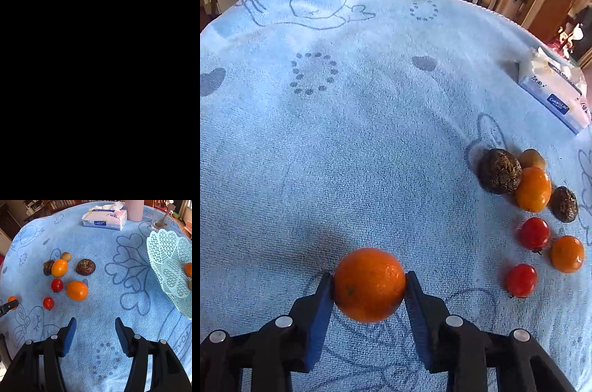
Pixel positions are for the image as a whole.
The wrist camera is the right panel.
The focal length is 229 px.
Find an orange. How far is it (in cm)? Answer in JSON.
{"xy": [368, 285], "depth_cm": 10.0}
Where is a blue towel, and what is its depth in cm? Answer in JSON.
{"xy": [316, 141], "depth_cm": 17.0}
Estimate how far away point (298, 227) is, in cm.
15.5
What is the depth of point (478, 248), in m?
0.16
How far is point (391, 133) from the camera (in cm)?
18.1
